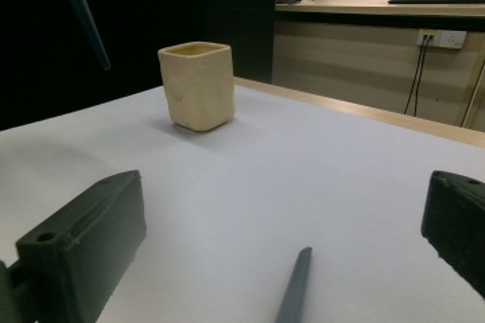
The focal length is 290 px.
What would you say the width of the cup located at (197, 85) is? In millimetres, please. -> 97 mm
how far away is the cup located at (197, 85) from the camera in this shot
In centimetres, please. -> 38.2 cm
